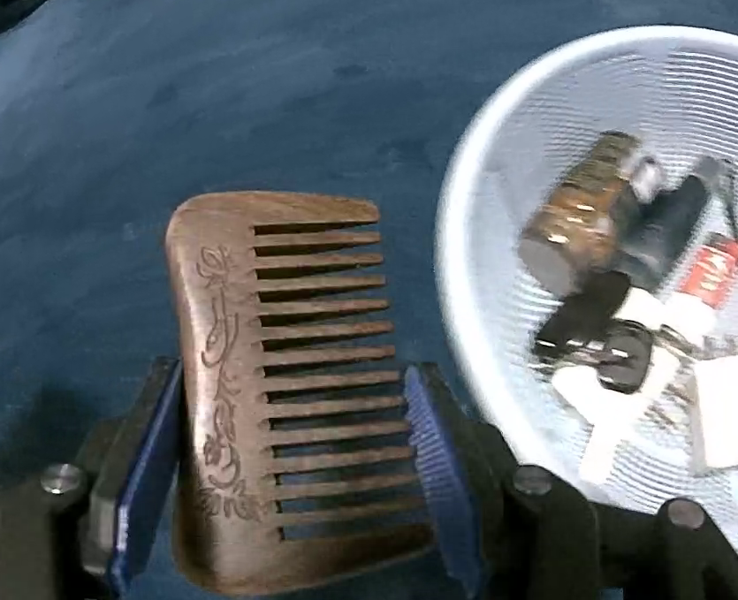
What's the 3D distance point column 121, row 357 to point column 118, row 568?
Around 0.251 metres.
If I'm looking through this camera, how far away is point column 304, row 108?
Around 0.364 metres.
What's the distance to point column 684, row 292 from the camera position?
Around 0.225 metres.
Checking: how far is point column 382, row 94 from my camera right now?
Around 0.353 metres.
